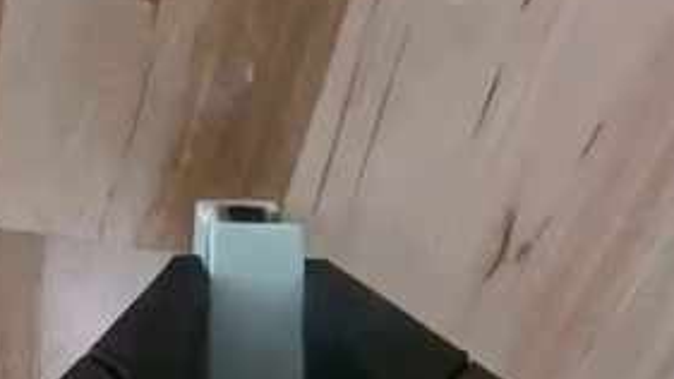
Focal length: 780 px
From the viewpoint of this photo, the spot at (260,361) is 9.8 centimetres away.
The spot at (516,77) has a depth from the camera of 11.5 centimetres.
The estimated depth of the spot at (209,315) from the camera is 9.4 centimetres.
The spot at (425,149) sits 11.8 centimetres from the camera.
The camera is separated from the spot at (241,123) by 10.8 centimetres.
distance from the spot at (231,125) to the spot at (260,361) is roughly 3.2 centimetres
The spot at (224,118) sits 10.7 centimetres from the camera.
